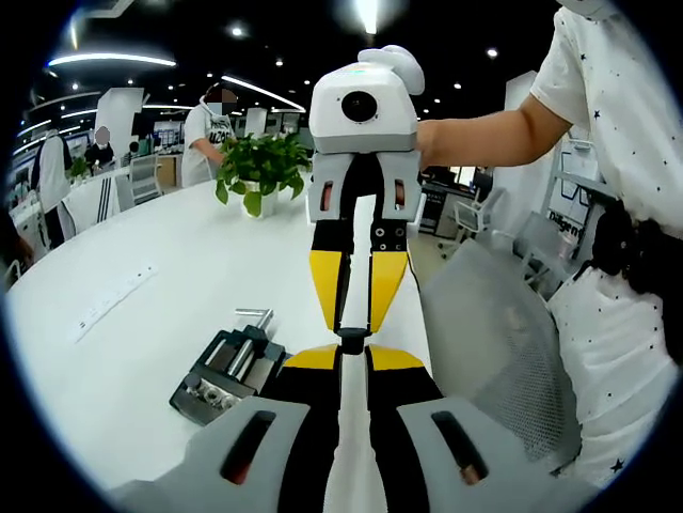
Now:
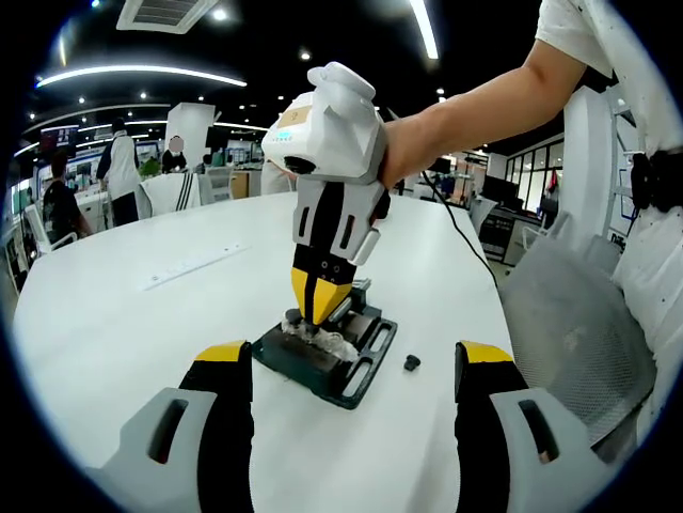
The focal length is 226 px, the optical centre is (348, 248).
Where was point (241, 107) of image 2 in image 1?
[170, 87]
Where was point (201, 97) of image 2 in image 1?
[130, 81]
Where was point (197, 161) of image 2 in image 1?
[125, 151]
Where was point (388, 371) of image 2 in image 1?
hidden
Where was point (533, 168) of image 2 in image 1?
hidden
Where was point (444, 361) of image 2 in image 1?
[355, 395]
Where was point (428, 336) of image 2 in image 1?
hidden
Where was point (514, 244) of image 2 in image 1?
[446, 217]
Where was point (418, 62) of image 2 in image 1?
[356, 37]
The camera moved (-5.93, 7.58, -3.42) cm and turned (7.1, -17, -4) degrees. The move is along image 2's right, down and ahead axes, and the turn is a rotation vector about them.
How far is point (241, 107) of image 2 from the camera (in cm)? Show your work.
In image 1: (170, 87)
Lens distortion: too large to triangulate
Depth ≈ 469.9 cm
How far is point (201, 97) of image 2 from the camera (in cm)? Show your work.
In image 1: (130, 81)
Lens distortion: too large to triangulate
Depth ≈ 365.6 cm
